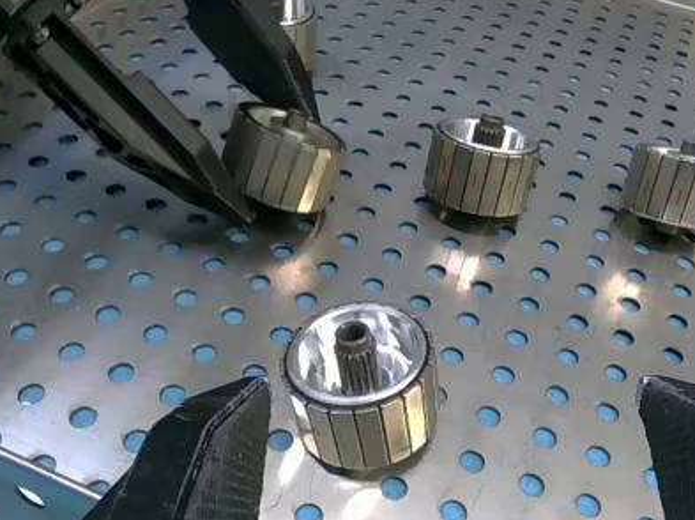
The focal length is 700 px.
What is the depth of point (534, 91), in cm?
30.7
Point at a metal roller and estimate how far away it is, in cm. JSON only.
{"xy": [359, 368], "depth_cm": 15.9}
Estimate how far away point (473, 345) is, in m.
0.199
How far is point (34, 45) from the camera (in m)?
0.182
